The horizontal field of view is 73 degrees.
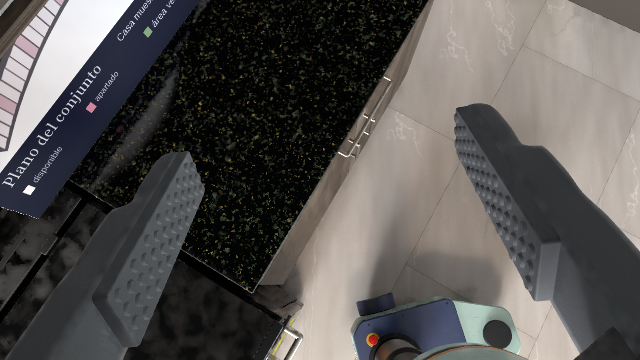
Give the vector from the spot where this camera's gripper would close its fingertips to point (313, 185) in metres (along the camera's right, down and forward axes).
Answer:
(-0.016, 0.022, 0.870)

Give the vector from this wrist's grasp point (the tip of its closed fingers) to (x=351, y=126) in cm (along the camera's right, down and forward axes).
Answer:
(7.5, -11.9, 90.2)

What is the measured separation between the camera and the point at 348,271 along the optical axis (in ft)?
6.059

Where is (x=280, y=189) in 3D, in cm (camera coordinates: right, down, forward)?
(-9.2, 2.2, 100.3)

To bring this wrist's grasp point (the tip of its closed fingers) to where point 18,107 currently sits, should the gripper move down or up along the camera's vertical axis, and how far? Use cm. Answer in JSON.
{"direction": "up", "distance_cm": 13.3}

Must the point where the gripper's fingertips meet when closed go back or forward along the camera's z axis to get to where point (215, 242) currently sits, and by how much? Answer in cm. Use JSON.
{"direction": "forward", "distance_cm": 84.3}

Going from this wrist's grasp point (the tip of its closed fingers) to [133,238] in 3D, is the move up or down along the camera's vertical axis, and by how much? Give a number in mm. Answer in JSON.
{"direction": "down", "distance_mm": 22}

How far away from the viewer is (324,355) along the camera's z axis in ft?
5.807

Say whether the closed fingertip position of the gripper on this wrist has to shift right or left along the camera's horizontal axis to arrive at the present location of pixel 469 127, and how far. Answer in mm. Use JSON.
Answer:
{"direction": "right", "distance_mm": 39}

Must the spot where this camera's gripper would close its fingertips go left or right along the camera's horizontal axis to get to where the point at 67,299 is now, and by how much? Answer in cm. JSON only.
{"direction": "left", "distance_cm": 5.0}

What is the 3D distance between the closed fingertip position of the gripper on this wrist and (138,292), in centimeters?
6.6

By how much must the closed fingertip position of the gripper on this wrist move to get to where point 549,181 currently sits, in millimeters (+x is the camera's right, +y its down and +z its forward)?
(46, 9, -47)

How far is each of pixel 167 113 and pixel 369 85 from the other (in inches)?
19.59

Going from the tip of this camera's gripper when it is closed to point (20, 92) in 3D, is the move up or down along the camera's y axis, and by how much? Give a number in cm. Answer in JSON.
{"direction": "up", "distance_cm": 16.0}

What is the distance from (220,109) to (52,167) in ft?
1.290

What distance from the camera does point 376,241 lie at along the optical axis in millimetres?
1874

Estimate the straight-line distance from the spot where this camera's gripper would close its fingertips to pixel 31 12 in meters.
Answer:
0.509

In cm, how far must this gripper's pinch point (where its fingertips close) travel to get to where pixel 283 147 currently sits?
89.9

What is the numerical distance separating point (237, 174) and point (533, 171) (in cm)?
95.3

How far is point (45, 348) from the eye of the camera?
74 mm
